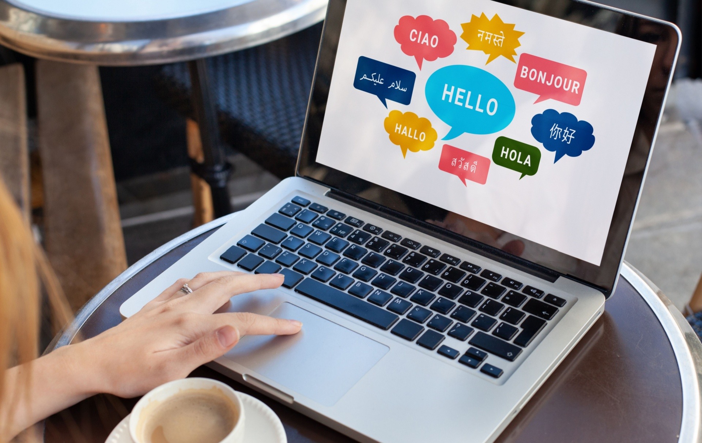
[request] What length does the laptop keyboard near (396, 283) have, in millimetres? Return JSON.
[reply] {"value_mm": 247}
[request] Estimate how far from the lens the spacebar key near (347, 303) is. Answer in millimetres. Return JSON.
[reply] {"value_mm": 794}
[request] Camera distance of the laptop keyboard near (396, 283), in millimetres? Return JSON.
[reply] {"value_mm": 808}
